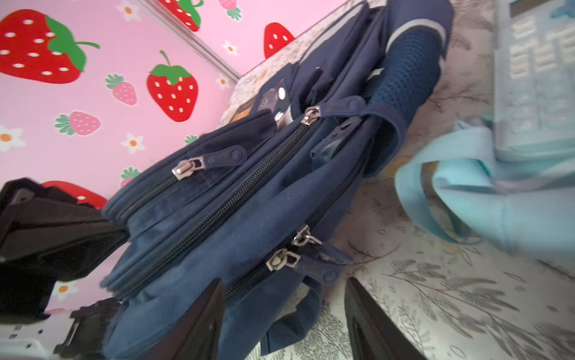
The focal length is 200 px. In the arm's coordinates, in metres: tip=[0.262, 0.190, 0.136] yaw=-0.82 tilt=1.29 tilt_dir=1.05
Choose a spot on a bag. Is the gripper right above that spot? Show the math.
Bag: at (240, 224)
Going straight down, the gripper lands at: (388, 316)
Error right in the picture ≈ -0.030 m
Error up in the picture ≈ 0.041 m
Picture right, in the arm's axes = (cos(yaw), sin(yaw)) = (cos(-0.82), sin(-0.82)) = (0.682, -0.731)
Picture up, in the arm's axes = (-sin(yaw), cos(yaw)) = (0.731, 0.682)
Move = error right × picture right + error up × picture up = -0.030 × (0.682, -0.731) + 0.041 × (0.731, 0.682) = (0.010, 0.050) m
Goal = tip + move = (0.262, 0.190) + (0.010, 0.050) = (0.272, 0.240) m
Length of the move = √(0.010² + 0.050²) = 0.051 m
Lined up (within 0.02 m)? 0.051 ≥ 0.02, so no
